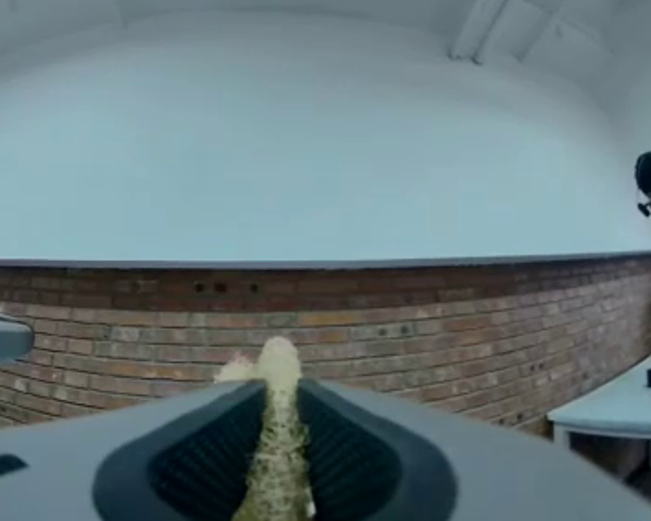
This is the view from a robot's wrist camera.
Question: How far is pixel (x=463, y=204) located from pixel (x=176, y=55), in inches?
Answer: 60.4 inches

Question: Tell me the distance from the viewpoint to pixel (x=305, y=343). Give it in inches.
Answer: 36.1 inches

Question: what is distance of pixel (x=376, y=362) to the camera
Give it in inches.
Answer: 37.3 inches

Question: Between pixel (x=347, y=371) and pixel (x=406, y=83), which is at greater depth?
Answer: pixel (x=406, y=83)

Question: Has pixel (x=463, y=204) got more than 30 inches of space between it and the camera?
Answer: yes

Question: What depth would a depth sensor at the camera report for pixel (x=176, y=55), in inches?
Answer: 42.0 inches

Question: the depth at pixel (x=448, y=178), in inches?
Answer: 43.4 inches

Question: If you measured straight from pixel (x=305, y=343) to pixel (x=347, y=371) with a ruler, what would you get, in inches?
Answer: 6.7 inches

